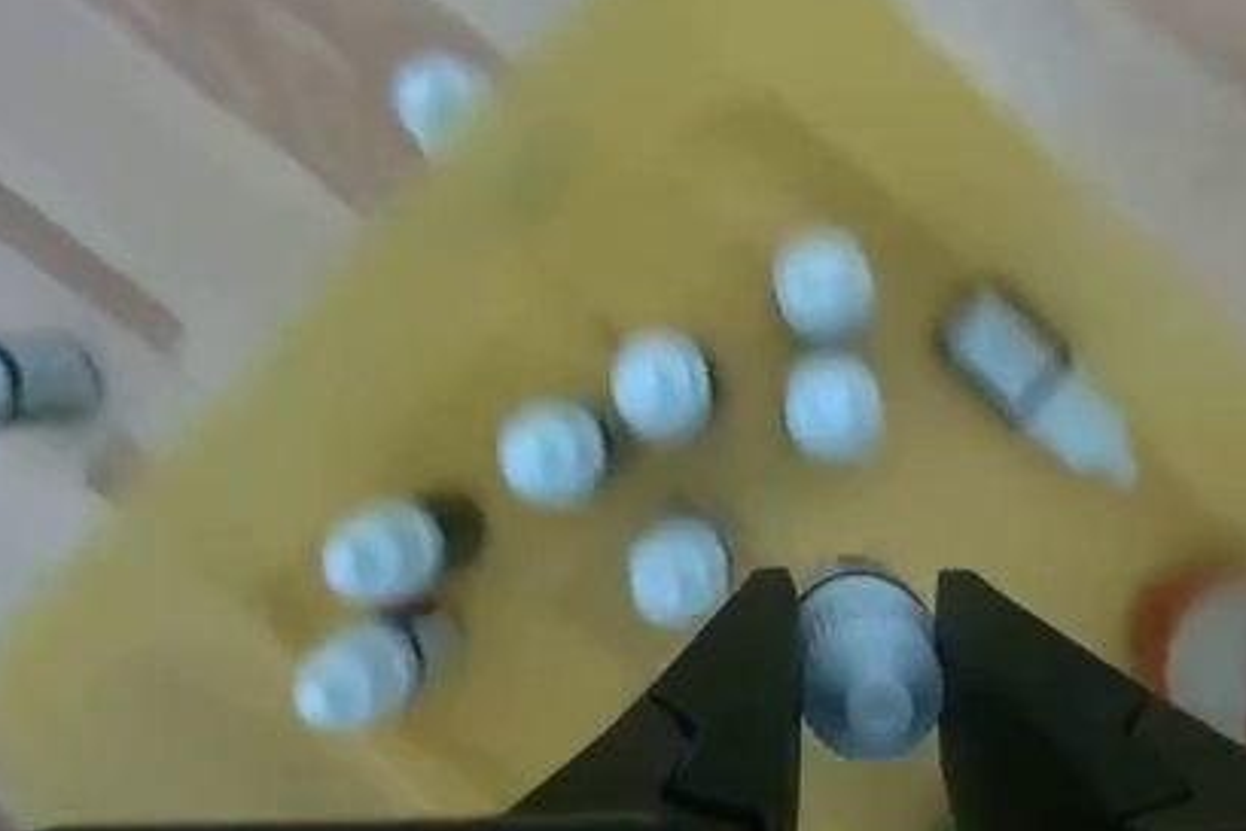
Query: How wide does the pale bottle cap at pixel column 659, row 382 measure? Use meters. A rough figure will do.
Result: 0.02 meters
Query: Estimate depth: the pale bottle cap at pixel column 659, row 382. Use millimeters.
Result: 172 millimeters
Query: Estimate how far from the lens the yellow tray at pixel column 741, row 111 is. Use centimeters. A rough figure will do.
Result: 21 centimeters
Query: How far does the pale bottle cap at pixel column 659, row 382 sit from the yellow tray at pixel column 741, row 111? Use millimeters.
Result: 72 millimeters
